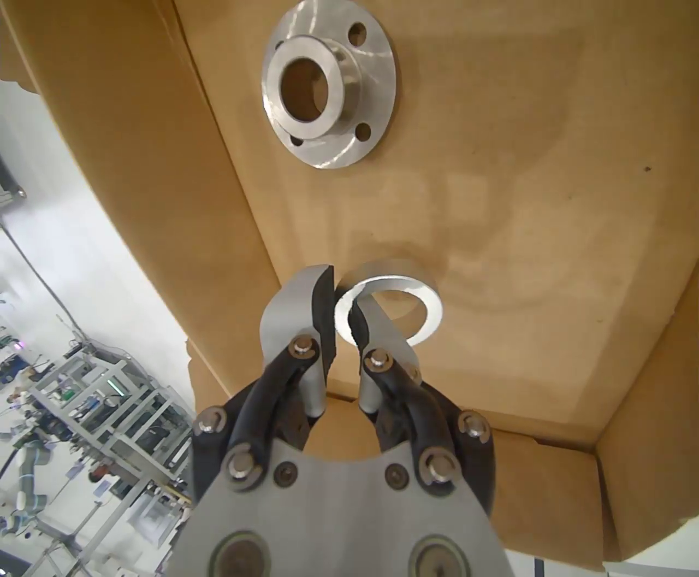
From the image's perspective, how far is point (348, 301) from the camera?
0.127 meters

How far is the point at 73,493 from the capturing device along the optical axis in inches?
125.31

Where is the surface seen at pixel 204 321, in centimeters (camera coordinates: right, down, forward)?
(-7.6, 1.7, 14.4)

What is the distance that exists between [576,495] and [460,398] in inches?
3.23

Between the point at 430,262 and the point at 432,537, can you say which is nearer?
the point at 432,537

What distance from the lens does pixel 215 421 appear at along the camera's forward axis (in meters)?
0.072

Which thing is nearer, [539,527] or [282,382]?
[282,382]

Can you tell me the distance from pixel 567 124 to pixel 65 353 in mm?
5528

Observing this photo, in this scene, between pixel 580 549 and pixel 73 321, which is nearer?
pixel 580 549

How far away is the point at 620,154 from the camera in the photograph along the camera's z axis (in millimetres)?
77

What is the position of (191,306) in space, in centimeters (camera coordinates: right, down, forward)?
(-7.9, 0.8, 13.7)

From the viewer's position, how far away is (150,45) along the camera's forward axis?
0.325 ft

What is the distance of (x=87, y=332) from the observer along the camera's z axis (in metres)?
3.127

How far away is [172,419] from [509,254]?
4352 millimetres

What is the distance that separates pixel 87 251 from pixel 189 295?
2448 millimetres

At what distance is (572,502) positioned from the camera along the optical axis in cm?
13.5

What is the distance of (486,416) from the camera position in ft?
0.570
